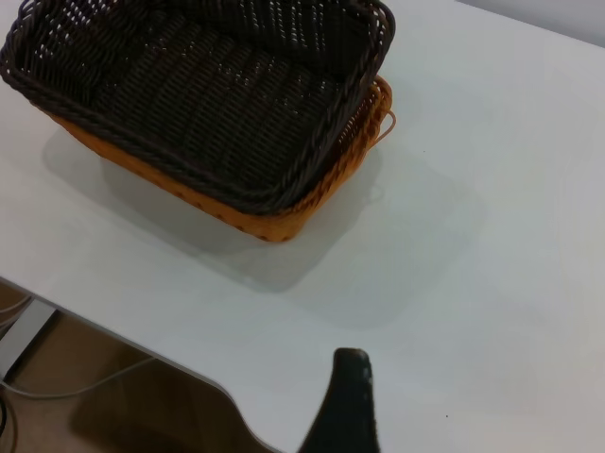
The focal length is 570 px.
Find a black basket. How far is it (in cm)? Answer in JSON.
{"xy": [233, 94], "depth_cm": 55.6}
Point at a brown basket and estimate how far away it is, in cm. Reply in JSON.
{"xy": [360, 136], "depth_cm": 49.4}
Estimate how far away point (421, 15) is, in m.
0.71
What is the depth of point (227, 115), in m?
0.55
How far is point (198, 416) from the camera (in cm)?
138.1
